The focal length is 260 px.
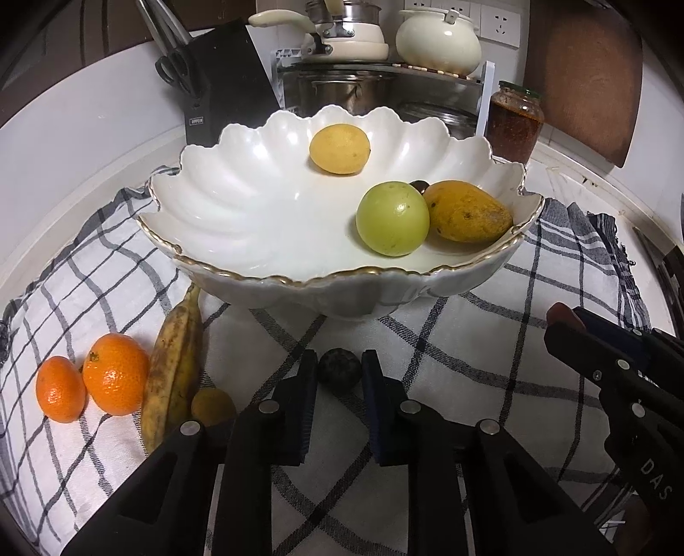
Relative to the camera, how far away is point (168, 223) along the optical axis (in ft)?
0.43

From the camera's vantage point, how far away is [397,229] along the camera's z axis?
0.497 ft

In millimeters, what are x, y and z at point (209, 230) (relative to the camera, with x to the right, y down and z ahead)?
(-96, -44, 175)

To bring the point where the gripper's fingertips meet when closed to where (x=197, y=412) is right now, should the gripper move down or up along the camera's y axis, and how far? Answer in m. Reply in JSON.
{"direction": "down", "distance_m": 0.021}

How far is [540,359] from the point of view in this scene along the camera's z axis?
127mm

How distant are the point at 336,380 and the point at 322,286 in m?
0.06

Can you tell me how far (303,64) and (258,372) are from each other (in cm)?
51.5

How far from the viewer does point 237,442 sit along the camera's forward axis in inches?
2.42

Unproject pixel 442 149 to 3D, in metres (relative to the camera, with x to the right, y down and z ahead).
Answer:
(0.107, -0.146, 0.230)

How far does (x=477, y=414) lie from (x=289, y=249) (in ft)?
0.52

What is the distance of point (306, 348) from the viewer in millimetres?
140

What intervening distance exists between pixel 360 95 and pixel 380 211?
378 millimetres

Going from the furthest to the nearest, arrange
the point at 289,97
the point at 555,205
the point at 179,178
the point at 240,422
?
the point at 289,97 > the point at 555,205 > the point at 179,178 > the point at 240,422

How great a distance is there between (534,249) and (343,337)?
0.20m

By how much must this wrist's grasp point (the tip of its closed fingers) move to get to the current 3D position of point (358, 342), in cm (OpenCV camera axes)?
(1.1, -0.6, 1.1)

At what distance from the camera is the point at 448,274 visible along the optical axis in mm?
91

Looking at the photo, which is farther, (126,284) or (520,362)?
(126,284)

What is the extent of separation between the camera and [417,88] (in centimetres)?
44.0

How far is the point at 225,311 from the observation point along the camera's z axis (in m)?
0.16

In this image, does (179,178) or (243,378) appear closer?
(243,378)

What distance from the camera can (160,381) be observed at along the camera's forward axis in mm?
98

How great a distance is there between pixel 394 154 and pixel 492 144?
0.25m

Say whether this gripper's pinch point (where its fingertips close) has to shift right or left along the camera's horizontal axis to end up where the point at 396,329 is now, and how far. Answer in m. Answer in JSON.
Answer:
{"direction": "right", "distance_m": 0.033}

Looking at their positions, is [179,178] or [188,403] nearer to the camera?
[188,403]

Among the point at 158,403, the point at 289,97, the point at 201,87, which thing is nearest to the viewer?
the point at 158,403

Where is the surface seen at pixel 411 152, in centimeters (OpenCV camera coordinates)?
(7.9, -15.1, 25.2)

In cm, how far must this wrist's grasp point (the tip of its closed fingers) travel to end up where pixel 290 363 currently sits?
2.6
